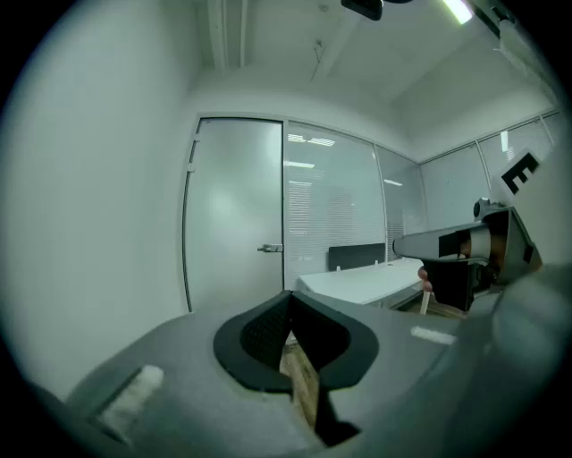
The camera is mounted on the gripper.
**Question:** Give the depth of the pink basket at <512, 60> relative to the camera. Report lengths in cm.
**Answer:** not in this picture

**Question:** What depth does the camera see the handle at <269, 249> at in cm?
**Answer:** 111

